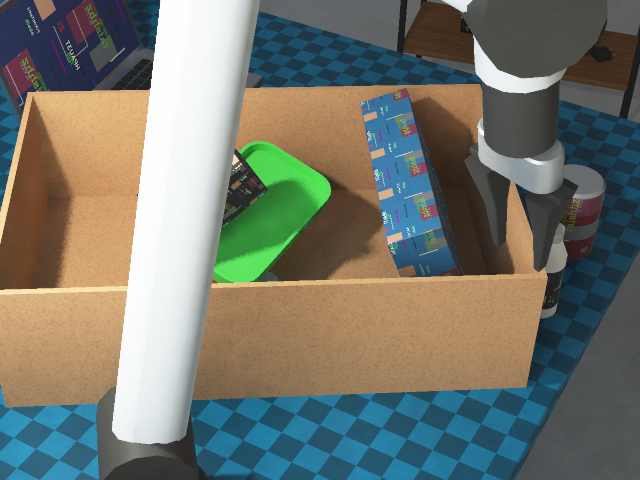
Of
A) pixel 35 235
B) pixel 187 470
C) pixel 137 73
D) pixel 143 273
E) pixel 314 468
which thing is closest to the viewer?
pixel 143 273

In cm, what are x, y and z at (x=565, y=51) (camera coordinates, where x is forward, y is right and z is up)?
(82.4, 17.6, 13.5)

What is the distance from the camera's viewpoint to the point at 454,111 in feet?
5.15

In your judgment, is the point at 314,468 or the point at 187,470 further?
the point at 314,468

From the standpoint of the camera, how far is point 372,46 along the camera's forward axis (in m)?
1.97

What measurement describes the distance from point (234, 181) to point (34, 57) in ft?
1.73

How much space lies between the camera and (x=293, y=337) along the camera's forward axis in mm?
1271

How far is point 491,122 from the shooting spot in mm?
916

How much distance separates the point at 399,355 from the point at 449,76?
0.73 meters

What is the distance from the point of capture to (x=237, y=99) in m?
0.87

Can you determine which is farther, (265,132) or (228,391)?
(265,132)

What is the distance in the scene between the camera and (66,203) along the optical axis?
1.60 metres

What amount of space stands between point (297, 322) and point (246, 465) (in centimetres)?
16.4

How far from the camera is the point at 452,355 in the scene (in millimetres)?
1308

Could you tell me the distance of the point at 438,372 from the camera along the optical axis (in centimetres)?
132.4

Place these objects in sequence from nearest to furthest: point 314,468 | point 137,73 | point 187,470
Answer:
point 187,470 < point 314,468 < point 137,73

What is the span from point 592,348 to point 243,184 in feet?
4.73

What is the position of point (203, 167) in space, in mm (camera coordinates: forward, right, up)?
(889, -90, 56)

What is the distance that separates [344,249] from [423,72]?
0.49 m

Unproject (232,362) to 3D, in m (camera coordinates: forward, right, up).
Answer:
(1.288, -0.098, -0.137)

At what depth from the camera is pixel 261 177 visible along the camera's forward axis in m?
1.48

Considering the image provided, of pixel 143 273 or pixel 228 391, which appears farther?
pixel 228 391

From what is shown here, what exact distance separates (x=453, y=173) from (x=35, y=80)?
2.039 feet
